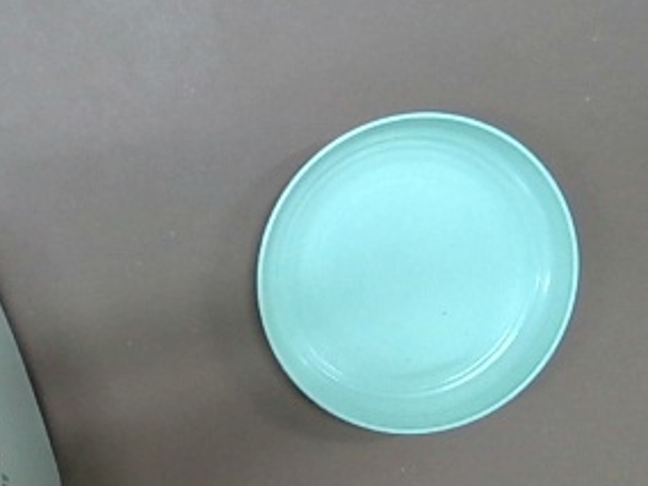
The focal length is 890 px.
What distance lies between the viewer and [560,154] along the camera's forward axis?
1.937 feet

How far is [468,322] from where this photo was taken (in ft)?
1.92

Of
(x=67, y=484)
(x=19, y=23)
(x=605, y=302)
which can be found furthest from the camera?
(x=605, y=302)

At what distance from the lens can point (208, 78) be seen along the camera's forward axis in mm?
539

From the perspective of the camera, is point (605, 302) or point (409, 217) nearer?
point (409, 217)

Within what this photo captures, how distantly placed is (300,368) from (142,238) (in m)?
0.13

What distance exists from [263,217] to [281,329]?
70 millimetres

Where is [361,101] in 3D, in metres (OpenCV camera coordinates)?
(0.021, -0.086, 0.560)

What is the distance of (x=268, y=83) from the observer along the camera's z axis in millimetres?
547

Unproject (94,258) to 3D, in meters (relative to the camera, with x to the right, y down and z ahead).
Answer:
(-0.142, 0.010, 0.538)

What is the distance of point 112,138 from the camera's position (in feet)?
1.74

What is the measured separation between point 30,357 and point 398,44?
0.980 feet

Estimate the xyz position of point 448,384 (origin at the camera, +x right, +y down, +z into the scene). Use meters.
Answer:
(0.078, 0.091, 0.584)

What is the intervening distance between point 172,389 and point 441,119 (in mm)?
234

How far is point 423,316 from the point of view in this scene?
22.77 inches

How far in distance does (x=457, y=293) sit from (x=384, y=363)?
0.210 ft

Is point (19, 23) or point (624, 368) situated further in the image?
point (624, 368)

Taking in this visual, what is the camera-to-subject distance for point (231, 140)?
21.51 inches

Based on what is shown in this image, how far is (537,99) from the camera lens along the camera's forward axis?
583mm

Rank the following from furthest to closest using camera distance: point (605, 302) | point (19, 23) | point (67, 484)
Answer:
point (605, 302), point (67, 484), point (19, 23)

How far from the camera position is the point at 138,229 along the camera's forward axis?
541 millimetres

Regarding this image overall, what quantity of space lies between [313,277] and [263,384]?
77 mm
